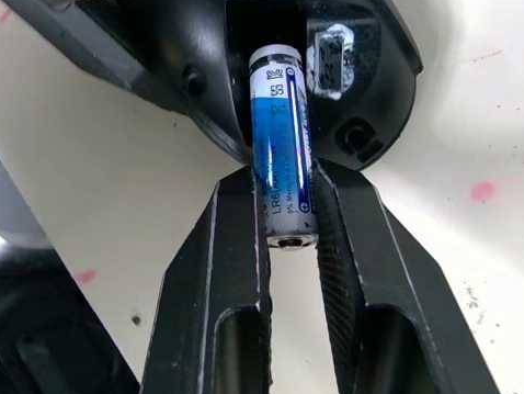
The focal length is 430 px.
I need the length of the battery at [282, 155].
5.0 centimetres

The battery at [282, 155] is how far from the camera?
9.3 centimetres

Before I pick it up, is the battery at [282, 155] wider than 3 centimetres?
no

